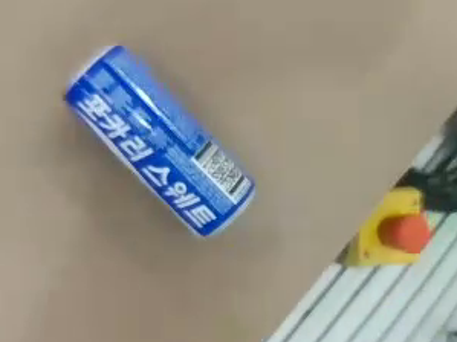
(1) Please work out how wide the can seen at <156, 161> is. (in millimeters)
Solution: ~50 millimeters
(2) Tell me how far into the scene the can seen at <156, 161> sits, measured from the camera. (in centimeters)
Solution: ~33 centimeters
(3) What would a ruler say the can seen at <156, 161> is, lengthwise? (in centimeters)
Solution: ~13 centimeters
